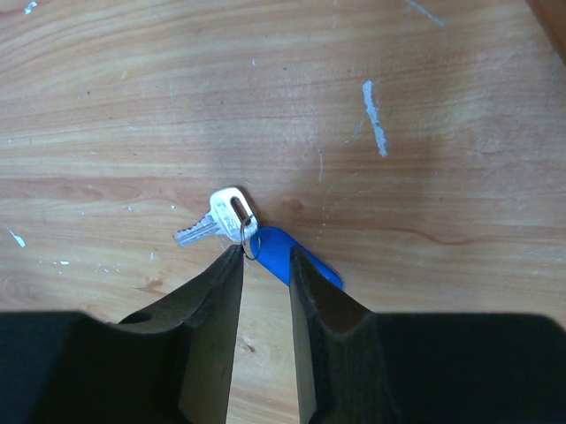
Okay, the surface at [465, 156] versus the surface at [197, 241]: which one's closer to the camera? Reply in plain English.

The closer one is the surface at [465, 156].

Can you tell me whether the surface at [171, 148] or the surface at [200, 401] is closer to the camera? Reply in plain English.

The surface at [200, 401] is nearer the lens.

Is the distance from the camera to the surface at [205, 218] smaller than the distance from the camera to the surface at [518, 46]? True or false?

false

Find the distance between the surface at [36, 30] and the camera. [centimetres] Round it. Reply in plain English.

Approximately 15cm.

